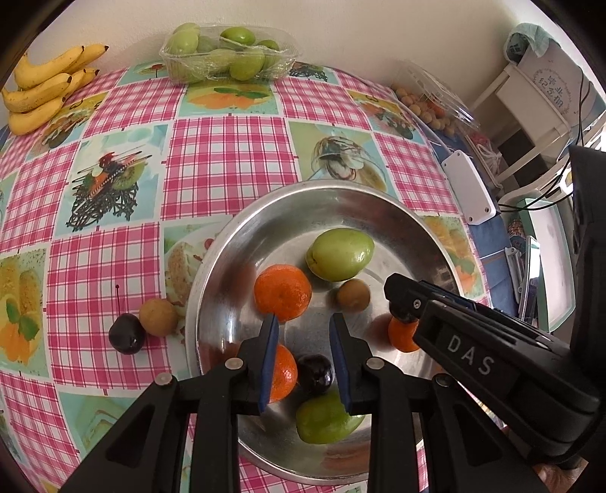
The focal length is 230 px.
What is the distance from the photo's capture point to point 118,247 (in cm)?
14.0

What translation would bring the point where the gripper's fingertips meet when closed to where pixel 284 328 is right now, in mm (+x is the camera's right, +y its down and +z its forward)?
(-12, 14, 31)

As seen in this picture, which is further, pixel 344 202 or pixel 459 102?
pixel 459 102

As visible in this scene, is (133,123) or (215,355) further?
(133,123)

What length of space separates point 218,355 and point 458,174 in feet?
1.286

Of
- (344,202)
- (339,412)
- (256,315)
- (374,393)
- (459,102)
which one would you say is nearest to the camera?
(374,393)

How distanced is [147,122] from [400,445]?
308 millimetres

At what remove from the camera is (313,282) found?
180 mm

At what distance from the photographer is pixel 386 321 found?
190mm

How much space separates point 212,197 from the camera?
0.179 meters

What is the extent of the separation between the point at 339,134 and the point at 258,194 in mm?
139

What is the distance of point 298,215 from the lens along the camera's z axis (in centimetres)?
17.7

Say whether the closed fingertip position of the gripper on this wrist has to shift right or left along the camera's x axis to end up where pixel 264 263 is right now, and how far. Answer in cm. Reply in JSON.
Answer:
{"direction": "left", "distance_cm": 2.7}

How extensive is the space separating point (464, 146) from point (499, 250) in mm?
270

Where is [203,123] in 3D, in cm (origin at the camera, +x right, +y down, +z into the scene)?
(-10.4, -14.4, 19.8)

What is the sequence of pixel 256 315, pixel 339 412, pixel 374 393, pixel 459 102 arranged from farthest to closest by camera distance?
pixel 459 102
pixel 256 315
pixel 339 412
pixel 374 393

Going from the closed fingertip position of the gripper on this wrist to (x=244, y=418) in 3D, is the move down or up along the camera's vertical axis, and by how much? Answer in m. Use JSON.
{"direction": "down", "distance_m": 0.065}

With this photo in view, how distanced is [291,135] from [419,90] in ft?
1.304

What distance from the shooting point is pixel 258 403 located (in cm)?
6.2

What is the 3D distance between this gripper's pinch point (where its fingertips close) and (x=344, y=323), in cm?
3.1

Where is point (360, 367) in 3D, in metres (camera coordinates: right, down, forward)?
(0.022, 0.040, 0.078)

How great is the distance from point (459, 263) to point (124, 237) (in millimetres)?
358

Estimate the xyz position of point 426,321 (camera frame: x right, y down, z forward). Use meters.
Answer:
(0.048, 0.023, 0.078)

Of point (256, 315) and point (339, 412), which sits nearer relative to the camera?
point (339, 412)

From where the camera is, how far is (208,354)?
0.119m

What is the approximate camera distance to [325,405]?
0.127m

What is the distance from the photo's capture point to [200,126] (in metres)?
0.196
